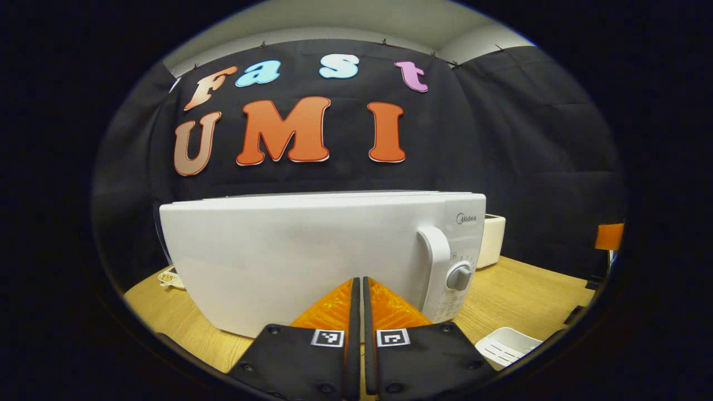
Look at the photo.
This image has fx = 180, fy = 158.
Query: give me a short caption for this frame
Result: Gripper facing a white microwave
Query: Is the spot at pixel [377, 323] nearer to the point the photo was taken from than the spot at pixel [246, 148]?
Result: Yes
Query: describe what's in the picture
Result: A fisheye view shows a gripper with orange fingers in front of a closed white microwave on a wooden table, with colorful letters reading "Fast UMI" on a black curtain behind it.
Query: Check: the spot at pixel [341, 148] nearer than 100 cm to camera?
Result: Yes
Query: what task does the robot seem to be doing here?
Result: Possibly approaching the microwave to operate it
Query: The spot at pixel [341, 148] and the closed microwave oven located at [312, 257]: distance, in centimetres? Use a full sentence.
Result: Measured in 3D, the distance from the spot at pixel [341, 148] to the closed microwave oven located at [312, 257] is 60.8 cm.
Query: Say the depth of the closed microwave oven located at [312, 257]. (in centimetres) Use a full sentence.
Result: The distance between the lens and the closed microwave oven located at [312, 257] is 15.2 cm.
